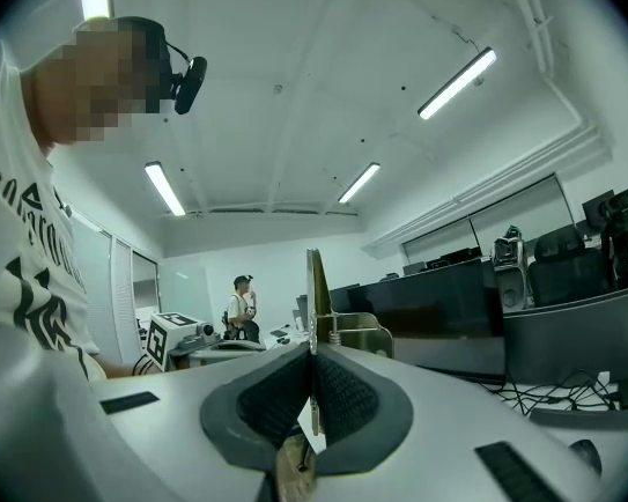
distance camera pixel [249, 221]
[A] 3.89 meters [B] 2.34 meters
A

Camera-wise, pixel [296, 340] or pixel [406, 268], which is closer?
[A] pixel [296, 340] [B] pixel [406, 268]
A

Given pixel [419, 205] and pixel [360, 108], return the one closer to the camera.
[A] pixel [360, 108] [B] pixel [419, 205]
A

How far back from the lens is pixel [449, 154]?
[A] 7.32 meters [B] 4.31 meters [C] 2.54 meters [D] 12.41 meters
C

From where this photo was taken, how far away is pixel [324, 230]?
[A] 18.70 meters [B] 38.00 meters [C] 4.53 meters [D] 9.21 meters
C

Can you estimate how far pixel [449, 154] is from pixel [406, 268]?
[A] 2.67 meters [B] 1.24 meters
A

